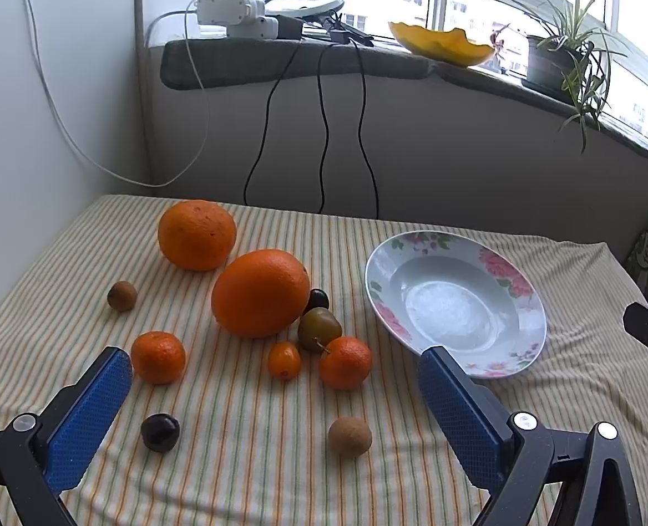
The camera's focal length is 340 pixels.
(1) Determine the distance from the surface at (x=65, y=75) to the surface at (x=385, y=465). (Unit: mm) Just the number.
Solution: 498
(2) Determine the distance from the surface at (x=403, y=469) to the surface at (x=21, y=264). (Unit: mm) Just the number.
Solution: 403
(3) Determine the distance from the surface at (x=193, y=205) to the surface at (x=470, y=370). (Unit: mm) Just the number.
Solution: 272
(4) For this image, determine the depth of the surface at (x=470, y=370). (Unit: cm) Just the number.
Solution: 22
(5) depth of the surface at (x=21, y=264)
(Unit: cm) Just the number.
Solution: 26
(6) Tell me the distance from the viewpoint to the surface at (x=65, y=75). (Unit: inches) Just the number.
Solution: 11
